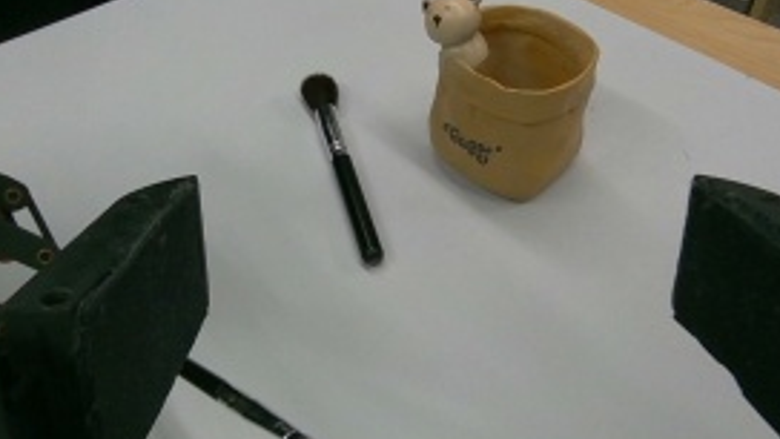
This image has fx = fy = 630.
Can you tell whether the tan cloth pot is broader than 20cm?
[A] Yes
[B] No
[B]
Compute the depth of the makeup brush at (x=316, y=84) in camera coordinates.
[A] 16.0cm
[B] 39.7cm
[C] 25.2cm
[B]
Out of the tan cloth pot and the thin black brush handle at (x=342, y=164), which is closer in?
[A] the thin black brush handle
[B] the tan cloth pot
[B]
